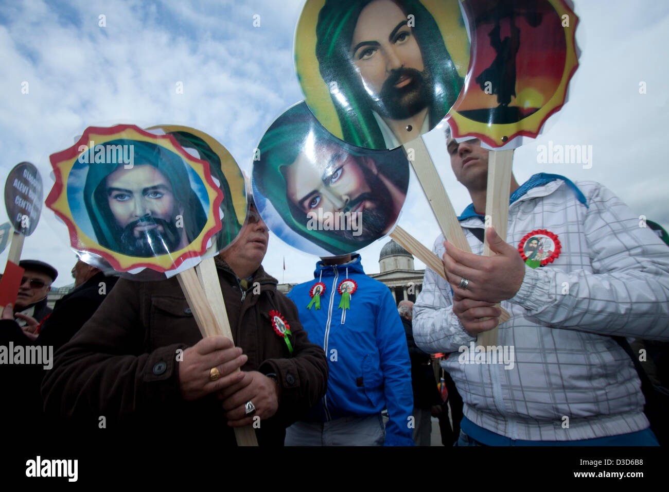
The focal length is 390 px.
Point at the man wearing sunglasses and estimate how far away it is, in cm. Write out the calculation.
Pixel: (34, 291)
Edge pixels: (23, 325), (40, 261)
Apparent size = sqrt((40 - 23)^2 + (325 - 261)^2) = 66 px
Actual size: about 31.8 cm
Depth = focal length * actual size / apparent size = 390 * 31.8 / 66 = 187.9 cm
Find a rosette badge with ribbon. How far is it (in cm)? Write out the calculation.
Pixel: (281, 328)
Edge pixels: (272, 310), (292, 354)
Apparent size = sqrt((292 - 272)^2 + (354 - 310)^2) = 48 px
Actual size: about 13.5 cm
Depth = focal length * actual size / apparent size = 390 * 13.5 / 48 = 109.7 cm
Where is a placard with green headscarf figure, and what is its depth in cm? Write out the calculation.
Pixel: (325, 186)
Edge pixels: (256, 153), (396, 221)
Apparent size = sqrt((396 - 256)^2 + (221 - 153)^2) = 156 px
Actual size: about 37.4 cm
Depth = focal length * actual size / apparent size = 390 * 37.4 / 156 = 93.5 cm
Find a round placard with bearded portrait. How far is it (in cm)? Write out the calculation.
Pixel: (135, 199)
Edge pixels: (52, 166), (218, 230)
Apparent size = sqrt((218 - 52)^2 + (230 - 166)^2) = 178 px
Actual size: about 39.8 cm
Depth = focal length * actual size / apparent size = 390 * 39.8 / 178 = 87.2 cm
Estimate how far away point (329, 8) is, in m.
0.789
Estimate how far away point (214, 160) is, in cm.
94.2
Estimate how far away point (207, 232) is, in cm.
90.6
